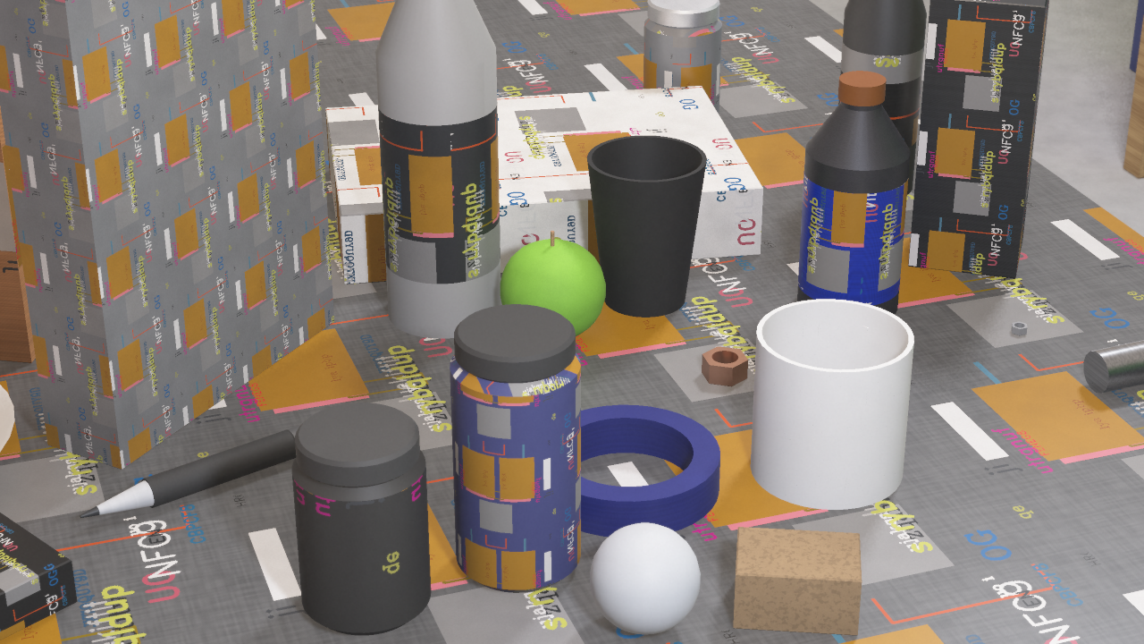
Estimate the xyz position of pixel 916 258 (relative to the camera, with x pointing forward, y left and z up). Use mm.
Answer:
(1425, -241, 45)

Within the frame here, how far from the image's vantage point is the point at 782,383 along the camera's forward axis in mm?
1129

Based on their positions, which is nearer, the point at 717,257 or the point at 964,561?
the point at 964,561

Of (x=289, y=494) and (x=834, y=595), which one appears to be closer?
(x=834, y=595)

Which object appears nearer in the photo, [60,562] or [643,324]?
[60,562]

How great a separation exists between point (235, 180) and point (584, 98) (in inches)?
16.51

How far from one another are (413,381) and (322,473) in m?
0.29

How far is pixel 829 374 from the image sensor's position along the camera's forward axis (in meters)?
1.11

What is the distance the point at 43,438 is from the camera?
122.2cm

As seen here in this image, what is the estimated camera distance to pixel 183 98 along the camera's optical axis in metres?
1.16

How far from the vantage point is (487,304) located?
1.34 metres

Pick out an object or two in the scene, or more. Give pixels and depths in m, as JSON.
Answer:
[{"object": "box", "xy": [797, 580], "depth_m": 1.033}, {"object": "mug", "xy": [827, 411], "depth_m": 1.122}]

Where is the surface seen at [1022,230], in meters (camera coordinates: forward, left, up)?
(1.416, -0.313, 0.064)

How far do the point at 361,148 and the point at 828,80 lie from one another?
0.47 meters

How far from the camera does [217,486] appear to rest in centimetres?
117.5

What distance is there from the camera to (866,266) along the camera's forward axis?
1.33 m

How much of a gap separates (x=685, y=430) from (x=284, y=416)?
25.0 centimetres

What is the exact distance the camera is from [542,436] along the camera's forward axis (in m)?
1.03
